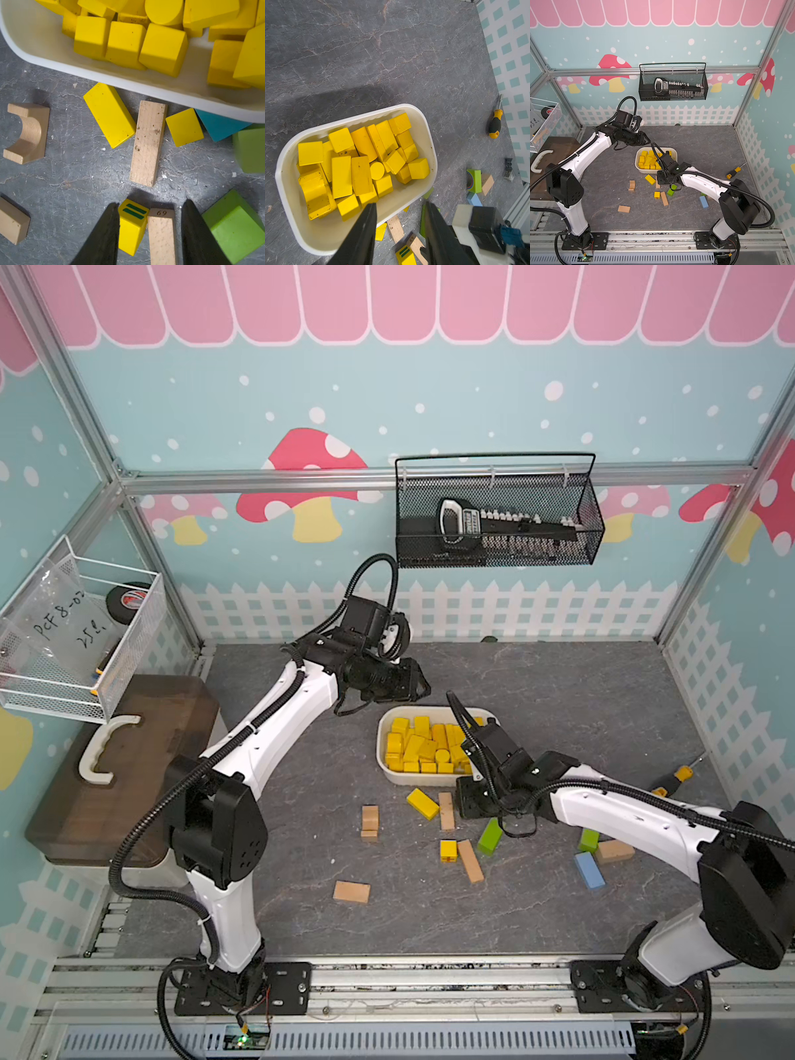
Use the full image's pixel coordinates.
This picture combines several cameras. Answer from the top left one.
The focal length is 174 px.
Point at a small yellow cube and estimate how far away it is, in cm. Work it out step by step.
Pixel: (184, 126)
Endpoints: (171, 133), (199, 122)
Apparent span = √((199 - 171)² + (133 - 122)²) = 30 px
Real span ≈ 2.4 cm
Distance from the camera = focal length × real span / apparent span = 174 × 2.4 / 30 = 13.9 cm
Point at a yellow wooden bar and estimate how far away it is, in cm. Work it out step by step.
Pixel: (110, 114)
Endpoints: (94, 86), (126, 140)
Apparent span = √((126 - 94)² + (140 - 86)²) = 63 px
Real span ≈ 6.1 cm
Distance from the camera = focal length × real span / apparent span = 174 × 6.1 / 63 = 16.8 cm
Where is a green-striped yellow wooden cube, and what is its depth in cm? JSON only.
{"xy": [132, 229], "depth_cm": 15.7}
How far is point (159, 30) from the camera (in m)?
0.138
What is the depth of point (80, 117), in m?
0.201
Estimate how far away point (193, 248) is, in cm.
7.1
